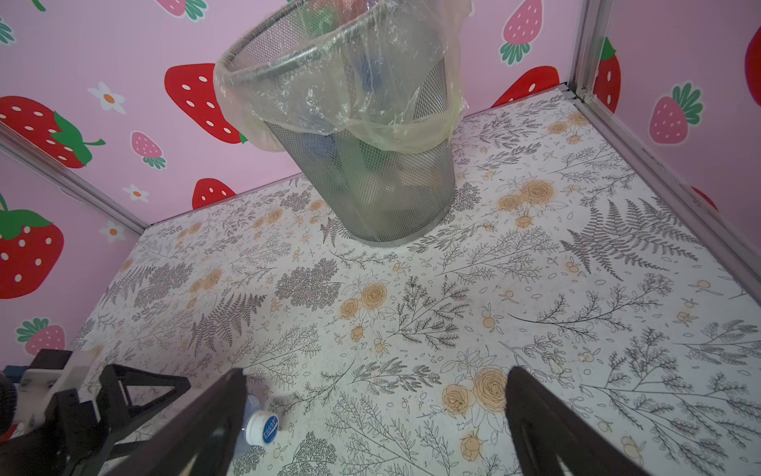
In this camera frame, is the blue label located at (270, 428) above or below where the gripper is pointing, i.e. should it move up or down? down
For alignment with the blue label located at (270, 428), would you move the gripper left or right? left
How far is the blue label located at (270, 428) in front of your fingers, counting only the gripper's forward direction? 11.7cm
